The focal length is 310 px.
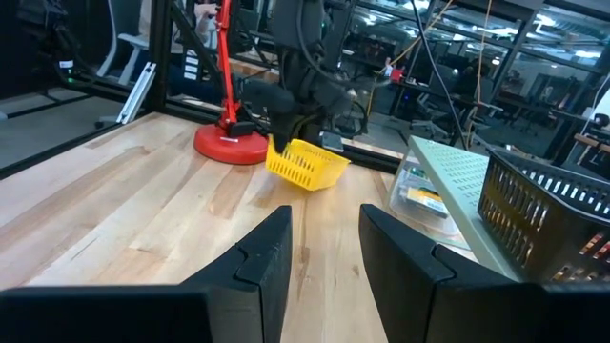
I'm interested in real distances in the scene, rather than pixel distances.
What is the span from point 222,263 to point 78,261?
31.5 cm

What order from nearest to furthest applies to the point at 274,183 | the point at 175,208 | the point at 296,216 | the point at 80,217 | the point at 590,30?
the point at 80,217, the point at 175,208, the point at 296,216, the point at 274,183, the point at 590,30

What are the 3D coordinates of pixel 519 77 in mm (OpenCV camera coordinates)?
(2811, -1184, 3989)

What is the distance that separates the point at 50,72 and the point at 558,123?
481.7 cm

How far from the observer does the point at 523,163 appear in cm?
26.7

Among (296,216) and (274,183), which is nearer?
(296,216)

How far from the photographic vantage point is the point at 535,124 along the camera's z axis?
393.8 cm

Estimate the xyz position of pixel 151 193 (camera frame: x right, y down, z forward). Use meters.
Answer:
(-0.210, 0.035, 0.424)

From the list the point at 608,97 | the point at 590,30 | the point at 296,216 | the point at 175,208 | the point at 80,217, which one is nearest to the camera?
the point at 80,217

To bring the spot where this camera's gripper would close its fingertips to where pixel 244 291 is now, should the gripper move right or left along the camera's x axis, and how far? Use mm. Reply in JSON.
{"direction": "left", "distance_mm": 21}

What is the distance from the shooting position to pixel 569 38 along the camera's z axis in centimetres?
382.9

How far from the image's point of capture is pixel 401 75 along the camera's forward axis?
3.707 m

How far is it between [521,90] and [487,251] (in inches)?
188.52

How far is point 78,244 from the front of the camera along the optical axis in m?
0.316

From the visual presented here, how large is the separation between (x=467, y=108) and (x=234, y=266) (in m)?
4.506

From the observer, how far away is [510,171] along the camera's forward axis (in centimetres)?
20.7

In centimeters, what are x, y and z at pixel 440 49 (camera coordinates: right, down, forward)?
(181.1, -158.2, 407.1)

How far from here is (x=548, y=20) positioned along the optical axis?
385.2cm

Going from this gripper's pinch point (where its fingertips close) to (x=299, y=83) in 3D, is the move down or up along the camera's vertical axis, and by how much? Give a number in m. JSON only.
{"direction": "up", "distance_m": 0.135}

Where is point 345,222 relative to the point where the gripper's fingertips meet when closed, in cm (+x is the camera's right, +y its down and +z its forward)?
(5.5, 6.6, 37.8)

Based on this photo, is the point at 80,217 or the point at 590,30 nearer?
the point at 80,217

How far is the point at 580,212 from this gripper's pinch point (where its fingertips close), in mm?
133

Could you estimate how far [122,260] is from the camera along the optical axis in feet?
1.024

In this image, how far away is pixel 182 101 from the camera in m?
0.755

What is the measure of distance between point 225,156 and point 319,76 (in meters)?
0.238

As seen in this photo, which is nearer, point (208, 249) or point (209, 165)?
point (208, 249)

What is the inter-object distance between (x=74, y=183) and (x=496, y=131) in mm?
4839
